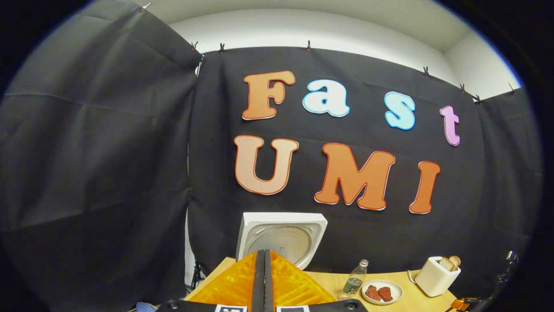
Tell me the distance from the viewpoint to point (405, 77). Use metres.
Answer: 0.805 metres
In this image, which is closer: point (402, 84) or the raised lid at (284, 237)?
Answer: the raised lid at (284, 237)
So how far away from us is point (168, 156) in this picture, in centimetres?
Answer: 80.3 centimetres
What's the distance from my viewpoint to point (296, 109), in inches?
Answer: 35.1 inches
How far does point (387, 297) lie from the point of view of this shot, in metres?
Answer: 0.427 metres
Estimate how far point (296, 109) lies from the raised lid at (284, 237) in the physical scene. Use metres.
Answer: 0.680 metres
